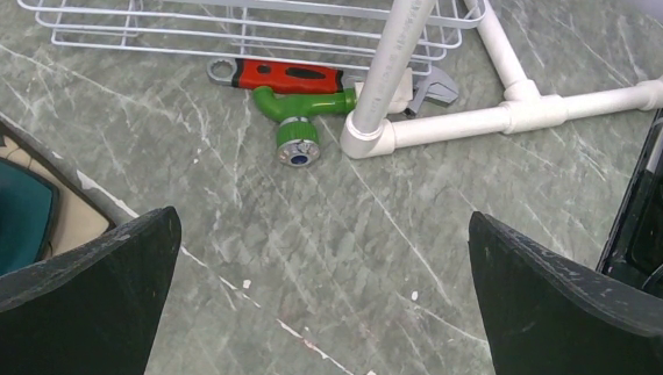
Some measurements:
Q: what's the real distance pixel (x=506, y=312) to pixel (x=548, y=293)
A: 0.026 m
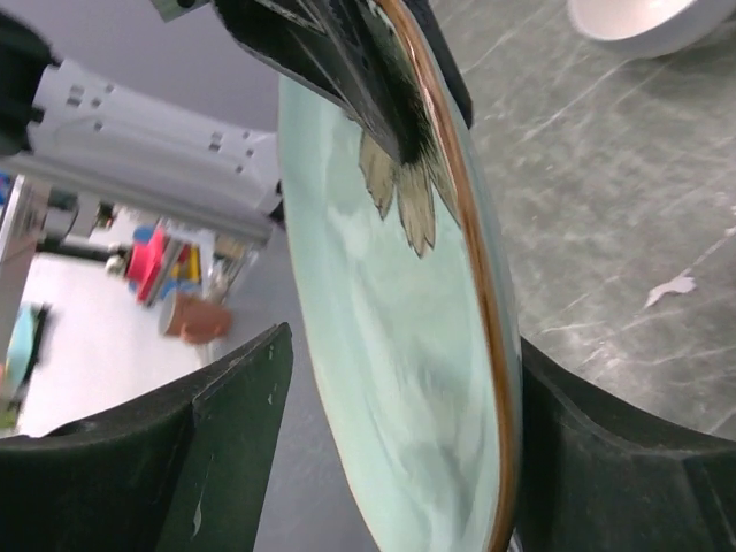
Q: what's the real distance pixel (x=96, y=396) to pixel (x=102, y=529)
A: 2.926 m
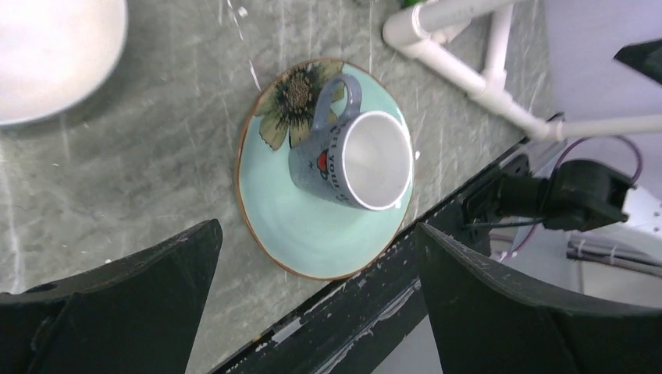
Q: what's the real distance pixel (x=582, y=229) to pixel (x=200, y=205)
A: 0.454 m
